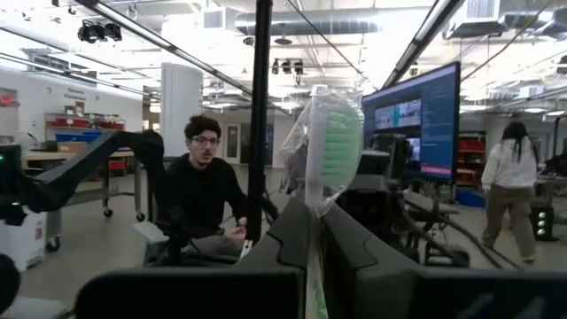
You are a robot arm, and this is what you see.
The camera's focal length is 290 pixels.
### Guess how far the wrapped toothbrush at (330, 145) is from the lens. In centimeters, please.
approximately 8.8cm

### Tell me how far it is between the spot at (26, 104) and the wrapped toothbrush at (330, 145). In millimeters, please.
approximately 6559mm

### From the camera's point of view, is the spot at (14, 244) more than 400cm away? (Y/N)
N

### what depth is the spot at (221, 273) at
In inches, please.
approximately 1.4in

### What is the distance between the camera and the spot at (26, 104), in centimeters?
approximately 486.4cm

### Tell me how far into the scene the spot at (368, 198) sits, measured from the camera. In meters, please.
approximately 0.285m

